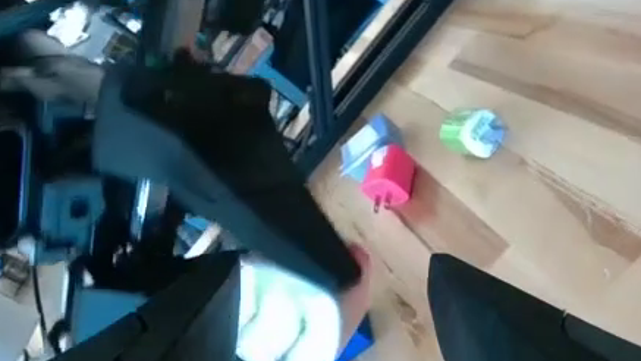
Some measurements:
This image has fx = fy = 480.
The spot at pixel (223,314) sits seventy-eight millimetres from the camera.
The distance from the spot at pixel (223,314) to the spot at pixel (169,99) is seventy-five millimetres.
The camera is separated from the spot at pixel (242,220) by one hundred seventeen millimetres.
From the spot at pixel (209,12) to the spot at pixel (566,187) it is two hundred thirty-two millimetres.
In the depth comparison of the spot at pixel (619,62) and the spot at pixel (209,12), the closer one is the spot at pixel (209,12).
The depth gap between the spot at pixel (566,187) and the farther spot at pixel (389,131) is one hundred sixty-six millimetres.
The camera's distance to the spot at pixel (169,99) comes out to one hundred thirty-one millimetres.
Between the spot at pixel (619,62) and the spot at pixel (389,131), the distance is one hundred ninety-three millimetres.
